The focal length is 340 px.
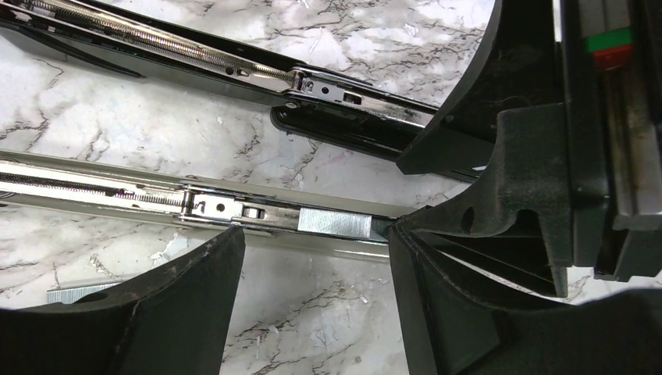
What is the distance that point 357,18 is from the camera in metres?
0.22

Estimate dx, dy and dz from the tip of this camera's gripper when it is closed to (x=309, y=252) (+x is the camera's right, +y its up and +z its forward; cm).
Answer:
(-0.7, -1.7, 4.8)

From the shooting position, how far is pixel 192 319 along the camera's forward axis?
0.09 metres

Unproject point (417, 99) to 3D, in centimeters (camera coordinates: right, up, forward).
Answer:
(5.6, 6.2, 22.7)

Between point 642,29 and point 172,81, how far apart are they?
185mm

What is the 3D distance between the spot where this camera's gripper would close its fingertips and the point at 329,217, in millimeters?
24

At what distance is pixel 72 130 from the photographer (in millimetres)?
169

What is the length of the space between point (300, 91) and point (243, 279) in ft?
0.35

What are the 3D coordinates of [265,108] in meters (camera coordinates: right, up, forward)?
(-0.040, 0.048, 0.198)

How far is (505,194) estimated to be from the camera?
0.07 meters

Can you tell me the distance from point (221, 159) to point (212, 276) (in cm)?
9.7

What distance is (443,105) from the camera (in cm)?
15.0

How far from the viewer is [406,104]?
0.19m

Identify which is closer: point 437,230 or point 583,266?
point 583,266

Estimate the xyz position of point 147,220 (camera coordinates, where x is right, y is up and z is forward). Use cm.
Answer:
(-9.5, -1.5, 17.1)

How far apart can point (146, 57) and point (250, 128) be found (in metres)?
0.06

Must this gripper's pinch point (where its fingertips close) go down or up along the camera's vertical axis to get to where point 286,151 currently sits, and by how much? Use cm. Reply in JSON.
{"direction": "up", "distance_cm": 4.2}

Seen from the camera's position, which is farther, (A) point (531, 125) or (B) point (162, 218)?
(B) point (162, 218)

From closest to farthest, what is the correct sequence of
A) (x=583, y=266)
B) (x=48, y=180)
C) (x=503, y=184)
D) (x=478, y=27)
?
(x=503, y=184), (x=583, y=266), (x=48, y=180), (x=478, y=27)

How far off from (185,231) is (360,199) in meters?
0.10

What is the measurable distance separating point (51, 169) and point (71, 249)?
0.140 ft

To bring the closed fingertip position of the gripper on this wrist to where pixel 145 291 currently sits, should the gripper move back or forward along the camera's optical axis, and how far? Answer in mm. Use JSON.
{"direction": "back", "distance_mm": 72}

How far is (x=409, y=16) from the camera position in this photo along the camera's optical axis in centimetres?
23.2

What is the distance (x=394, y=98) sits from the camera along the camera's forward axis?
191mm

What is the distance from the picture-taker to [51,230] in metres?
0.16

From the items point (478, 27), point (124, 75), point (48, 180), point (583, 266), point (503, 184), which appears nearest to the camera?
point (503, 184)

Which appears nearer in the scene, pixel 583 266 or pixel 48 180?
pixel 583 266
